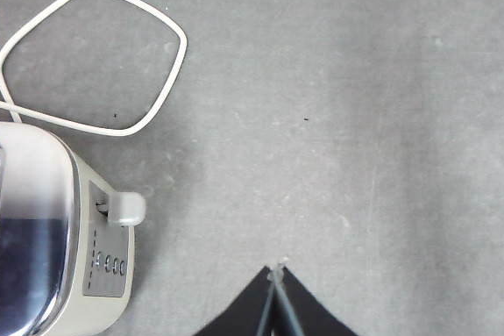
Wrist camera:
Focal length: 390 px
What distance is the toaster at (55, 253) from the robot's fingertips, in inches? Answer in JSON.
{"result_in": 7.2}
